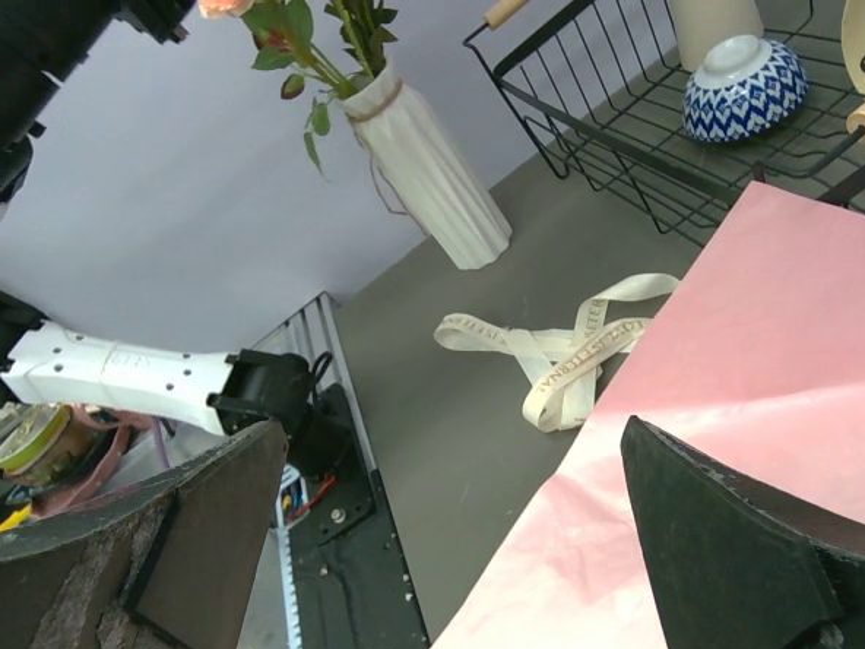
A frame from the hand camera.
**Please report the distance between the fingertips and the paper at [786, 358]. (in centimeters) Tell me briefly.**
I'd put it at 30.9 cm.

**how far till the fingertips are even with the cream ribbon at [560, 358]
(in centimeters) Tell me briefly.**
Something like 25.8 cm.

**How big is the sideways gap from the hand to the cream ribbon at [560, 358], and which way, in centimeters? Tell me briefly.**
I'd say 9.0 cm right.

